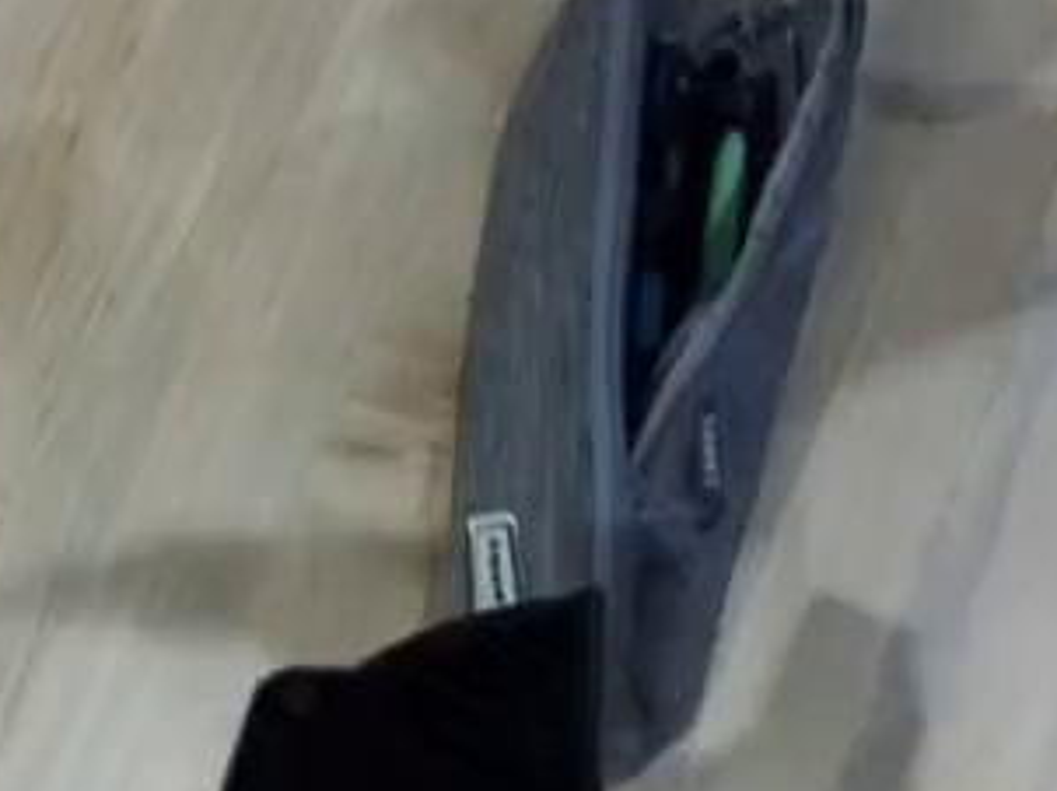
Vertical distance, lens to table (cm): 37.8
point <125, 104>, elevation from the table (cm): 0.0
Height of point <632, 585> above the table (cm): 7.5
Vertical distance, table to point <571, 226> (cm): 7.1
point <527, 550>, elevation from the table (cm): 5.4
